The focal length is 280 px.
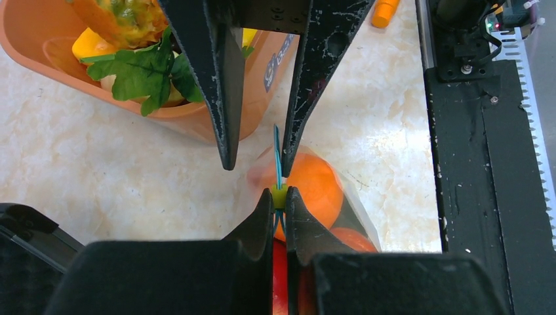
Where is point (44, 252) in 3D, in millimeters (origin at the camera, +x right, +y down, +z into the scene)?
(-198, 79, 233)

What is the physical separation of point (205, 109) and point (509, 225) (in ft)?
1.200

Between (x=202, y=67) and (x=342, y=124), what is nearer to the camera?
(x=202, y=67)

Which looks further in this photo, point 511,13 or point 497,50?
point 511,13

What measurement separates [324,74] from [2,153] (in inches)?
22.27

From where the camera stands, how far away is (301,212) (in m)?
0.107

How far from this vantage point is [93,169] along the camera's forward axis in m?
0.417

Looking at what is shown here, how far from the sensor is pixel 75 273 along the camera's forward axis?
0.032 m

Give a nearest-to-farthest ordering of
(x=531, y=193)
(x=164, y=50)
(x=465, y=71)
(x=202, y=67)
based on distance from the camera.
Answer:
(x=202, y=67) < (x=164, y=50) < (x=531, y=193) < (x=465, y=71)

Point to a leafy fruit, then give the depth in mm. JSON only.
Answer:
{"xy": [141, 73], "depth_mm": 213}

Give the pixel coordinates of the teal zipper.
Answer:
[277,151]

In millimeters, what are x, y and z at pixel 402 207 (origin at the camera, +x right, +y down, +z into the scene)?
(152, 63, 356)

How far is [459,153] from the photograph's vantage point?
1.184ft

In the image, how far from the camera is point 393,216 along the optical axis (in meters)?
0.355

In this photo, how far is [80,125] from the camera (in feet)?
1.432

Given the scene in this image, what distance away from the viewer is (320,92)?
0.116 m

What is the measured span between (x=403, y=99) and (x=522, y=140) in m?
0.152

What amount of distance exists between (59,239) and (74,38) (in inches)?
9.92

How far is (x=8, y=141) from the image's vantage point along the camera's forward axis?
446mm
